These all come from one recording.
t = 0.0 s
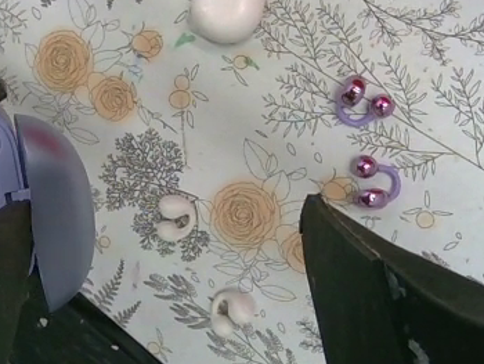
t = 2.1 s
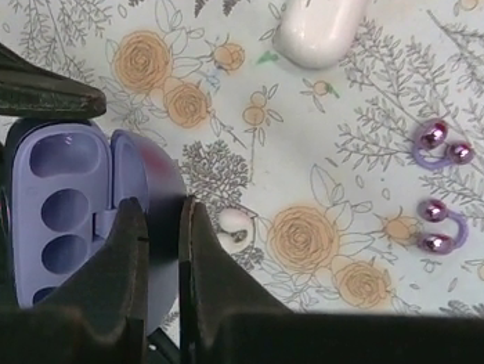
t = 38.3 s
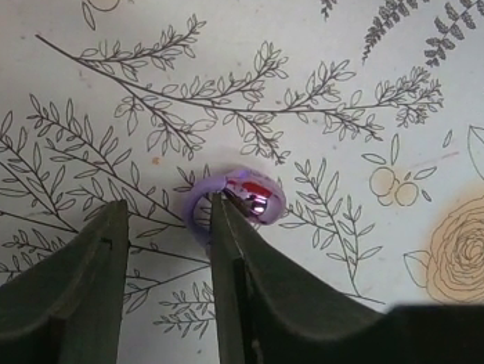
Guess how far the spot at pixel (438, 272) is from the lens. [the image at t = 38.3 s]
I'd estimate 19.6 centimetres.
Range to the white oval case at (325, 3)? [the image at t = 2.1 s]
The camera is 28.8 centimetres from the white oval case at (325, 3).
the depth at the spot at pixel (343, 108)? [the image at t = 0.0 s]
Estimated at 30.3 centimetres.
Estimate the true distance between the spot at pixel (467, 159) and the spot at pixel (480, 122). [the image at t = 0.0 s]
It comes to 2.0 centimetres.
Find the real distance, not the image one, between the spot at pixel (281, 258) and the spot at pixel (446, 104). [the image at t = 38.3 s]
approx 10.0 centimetres
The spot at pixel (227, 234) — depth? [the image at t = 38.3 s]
11.7 centimetres or so.
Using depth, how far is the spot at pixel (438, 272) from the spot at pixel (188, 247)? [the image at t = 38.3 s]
Around 9.0 centimetres, point to point.
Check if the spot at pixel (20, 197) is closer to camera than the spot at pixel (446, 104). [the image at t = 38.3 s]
Yes
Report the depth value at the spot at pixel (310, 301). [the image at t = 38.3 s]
8.4 centimetres from the camera.
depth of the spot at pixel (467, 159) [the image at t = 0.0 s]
Estimated at 30.1 centimetres.
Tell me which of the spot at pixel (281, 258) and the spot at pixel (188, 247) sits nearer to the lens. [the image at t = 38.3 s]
That would be the spot at pixel (281, 258).
